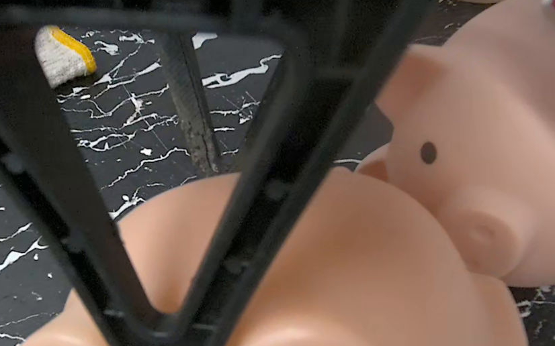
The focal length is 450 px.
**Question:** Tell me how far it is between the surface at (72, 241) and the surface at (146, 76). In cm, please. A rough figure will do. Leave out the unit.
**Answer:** 26

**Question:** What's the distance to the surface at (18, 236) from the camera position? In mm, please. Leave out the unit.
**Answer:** 208

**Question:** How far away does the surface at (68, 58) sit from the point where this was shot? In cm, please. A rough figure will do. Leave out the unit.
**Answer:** 29

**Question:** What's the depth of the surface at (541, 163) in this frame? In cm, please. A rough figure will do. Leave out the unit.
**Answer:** 15

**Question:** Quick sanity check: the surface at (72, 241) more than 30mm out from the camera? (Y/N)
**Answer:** Y.

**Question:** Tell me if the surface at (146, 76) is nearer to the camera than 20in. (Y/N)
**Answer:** Y.

